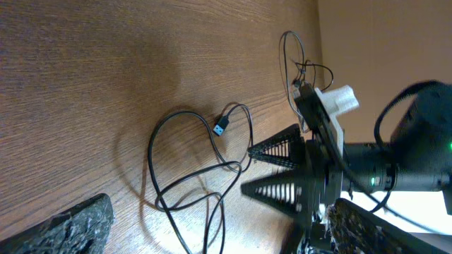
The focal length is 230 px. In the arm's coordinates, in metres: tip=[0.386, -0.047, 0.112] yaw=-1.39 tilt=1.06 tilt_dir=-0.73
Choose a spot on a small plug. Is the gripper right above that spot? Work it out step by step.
Small plug: at (222, 124)
Where the gripper would land: (84, 182)
Error right in the picture ≈ 0.172 m
Error up in the picture ≈ 0.062 m
Picture right, in the arm's axes = (cos(yaw), sin(yaw)) = (cos(-1.39), sin(-1.39)) = (0.180, -0.984)
Picture up, in the arm's axes = (-sin(yaw), cos(yaw)) = (0.984, 0.180)
Move = error right · picture right + error up · picture up = 0.172 · (0.180, -0.984) + 0.062 · (0.984, 0.180) = (0.092, -0.158) m
New position = tip + move = (0.386, -0.047) + (0.092, -0.158) = (0.478, -0.205) m
Length of the move = √(0.092² + (-0.158)²) = 0.183 m
Lined up (within 0.02 m)? 0.183 ≥ 0.02, so no
